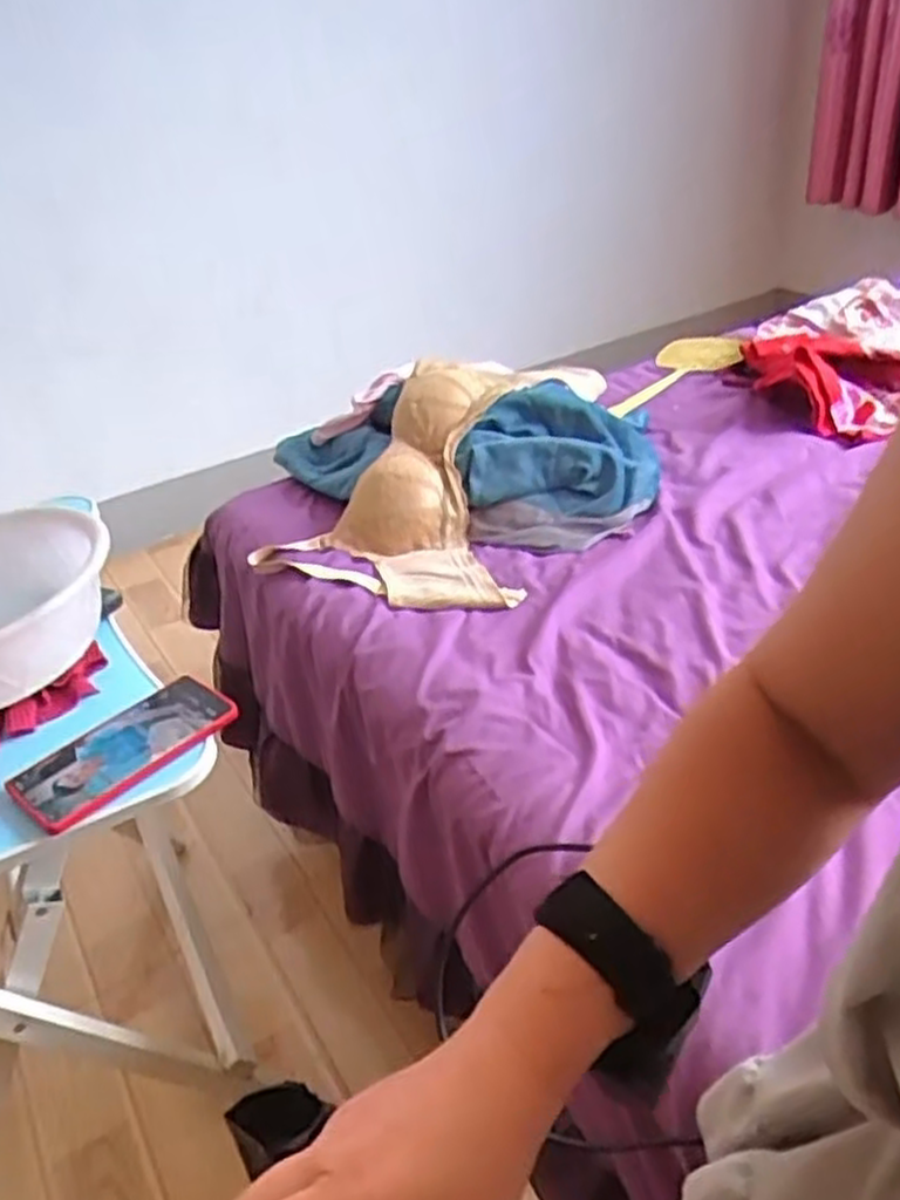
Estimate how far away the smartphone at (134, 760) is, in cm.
71.4
